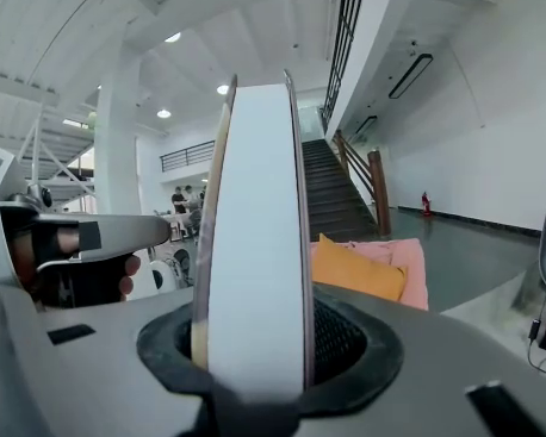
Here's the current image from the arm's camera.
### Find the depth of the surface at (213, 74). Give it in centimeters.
472.2 centimeters

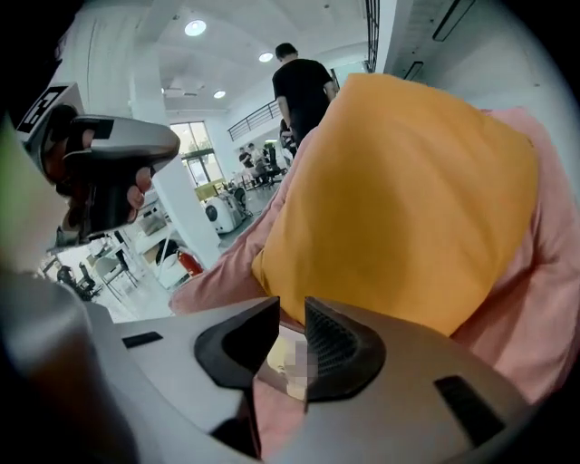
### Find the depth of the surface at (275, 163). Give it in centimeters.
328.9 centimeters

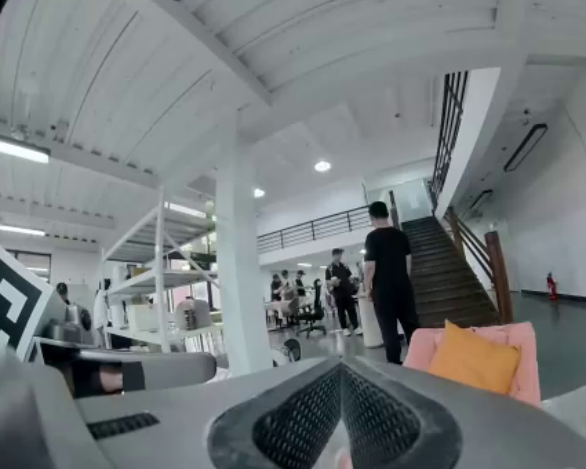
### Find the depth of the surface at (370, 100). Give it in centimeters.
486.2 centimeters

